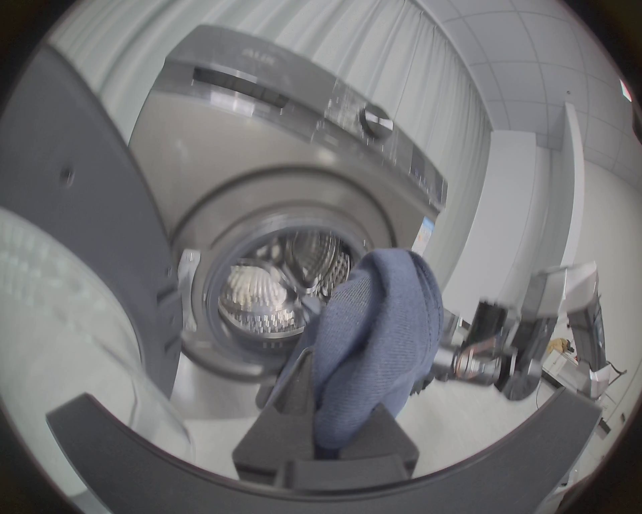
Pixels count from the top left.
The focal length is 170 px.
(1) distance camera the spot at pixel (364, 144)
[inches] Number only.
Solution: 8.9
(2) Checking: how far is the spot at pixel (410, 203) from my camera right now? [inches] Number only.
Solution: 12.7
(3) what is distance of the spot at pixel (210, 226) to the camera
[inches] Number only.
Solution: 7.7
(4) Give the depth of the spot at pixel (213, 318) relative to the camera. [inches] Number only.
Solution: 9.2
